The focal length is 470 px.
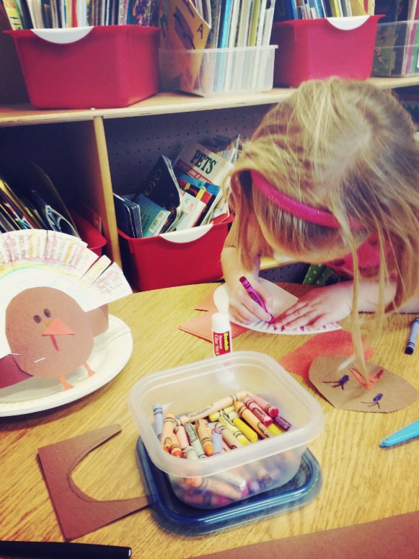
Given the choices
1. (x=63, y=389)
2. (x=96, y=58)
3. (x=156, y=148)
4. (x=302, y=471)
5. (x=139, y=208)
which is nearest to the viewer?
(x=302, y=471)

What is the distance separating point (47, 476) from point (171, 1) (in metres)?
1.30

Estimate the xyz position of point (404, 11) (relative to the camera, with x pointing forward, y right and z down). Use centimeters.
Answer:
(166, 69, -95)

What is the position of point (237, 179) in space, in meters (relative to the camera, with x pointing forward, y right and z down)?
(0.87, 0.05, -0.19)

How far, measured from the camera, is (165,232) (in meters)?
1.47

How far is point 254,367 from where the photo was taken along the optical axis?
0.70 meters

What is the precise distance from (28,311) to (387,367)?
577 millimetres

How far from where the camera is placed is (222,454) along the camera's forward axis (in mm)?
509

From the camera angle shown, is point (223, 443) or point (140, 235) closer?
point (223, 443)

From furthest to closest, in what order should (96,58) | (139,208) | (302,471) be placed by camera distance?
1. (139,208)
2. (96,58)
3. (302,471)

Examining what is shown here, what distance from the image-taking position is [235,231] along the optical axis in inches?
44.4

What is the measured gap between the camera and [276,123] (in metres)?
0.81

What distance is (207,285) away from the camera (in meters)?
1.09

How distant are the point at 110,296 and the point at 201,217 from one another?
77 centimetres

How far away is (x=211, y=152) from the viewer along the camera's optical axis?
5.00ft

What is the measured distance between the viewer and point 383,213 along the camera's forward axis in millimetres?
733

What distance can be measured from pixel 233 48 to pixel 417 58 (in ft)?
2.57

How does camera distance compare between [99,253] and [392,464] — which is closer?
[392,464]

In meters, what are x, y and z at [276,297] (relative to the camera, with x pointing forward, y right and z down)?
(1.03, 0.15, 0.04)

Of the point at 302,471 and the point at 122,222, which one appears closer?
the point at 302,471

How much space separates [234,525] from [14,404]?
371mm

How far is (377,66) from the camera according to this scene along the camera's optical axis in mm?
1769

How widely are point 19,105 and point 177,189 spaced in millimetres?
519
